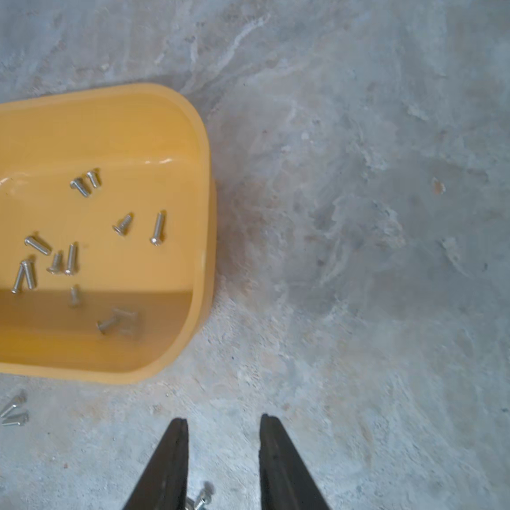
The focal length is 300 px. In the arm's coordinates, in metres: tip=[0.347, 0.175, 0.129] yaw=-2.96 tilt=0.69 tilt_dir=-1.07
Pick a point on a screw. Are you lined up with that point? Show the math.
Screw: pixel (31, 240)
Spot straight below the gripper: (267, 371)
Gap right in the picture ≈ -0.200 m
Gap up in the picture ≈ 0.096 m
Picture right, in the arm's axes = (cos(yaw), sin(yaw)) = (cos(-2.96), sin(-2.96)) = (-0.984, -0.181)
Picture up, in the arm's axes = (-sin(yaw), cos(yaw)) = (0.181, -0.984)
Move = gap right × picture right + gap up × picture up = -0.200 × (-0.984, -0.181) + 0.096 × (0.181, -0.984) = (0.214, -0.058) m
Goal = tip + move = (0.347, 0.175) + (0.214, -0.058) = (0.561, 0.117) m
Length of the move = √(0.214² + (-0.058)²) = 0.222 m
Lined up (within 0.02 m)? 0.222 ≥ 0.02, so no
